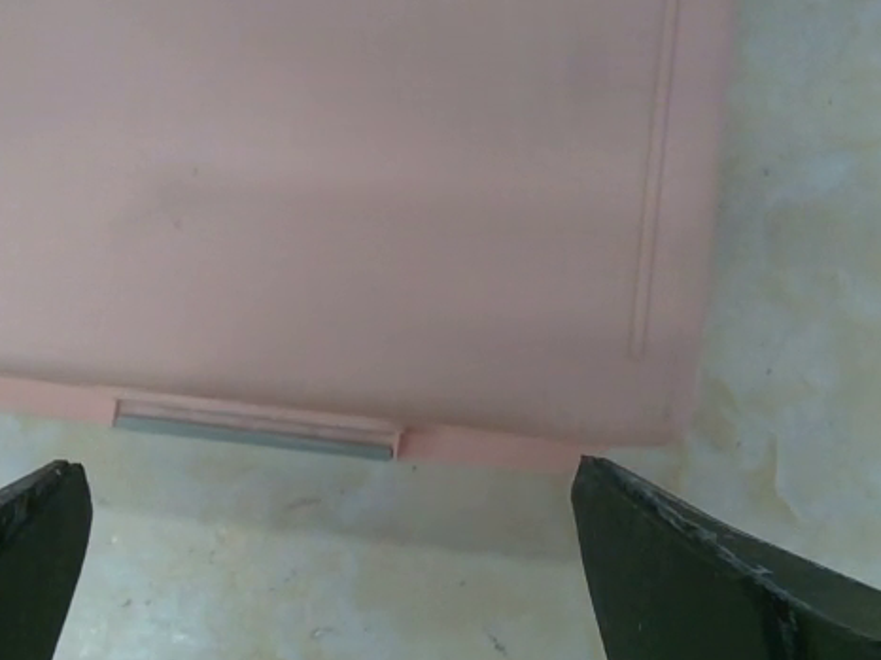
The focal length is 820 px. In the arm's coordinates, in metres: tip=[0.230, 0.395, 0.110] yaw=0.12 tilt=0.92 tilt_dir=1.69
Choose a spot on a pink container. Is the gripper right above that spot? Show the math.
Pink container: pixel (248, 169)
Where the gripper would land: (333, 449)
Error right in the image ≈ -0.016 m
Error up in the image ≈ 0.059 m
Image right, in the arm's axes = (cos(yaw), sin(yaw)) = (cos(0.12), sin(0.12)) = (0.993, 0.120)
Image up, in the arm's axes = (-sin(yaw), cos(yaw)) = (-0.120, 0.993)
Move = error right × image right + error up × image up = -0.016 × (0.993, 0.120) + 0.059 × (-0.120, 0.993) = (-0.023, 0.057) m
New position = tip + move = (0.230, 0.395) + (-0.023, 0.057) = (0.207, 0.452) m
Length of the move = √((-0.023)² + 0.057²) = 0.061 m
Lined up (within 0.02 m)? 0.061 ≥ 0.02, so no
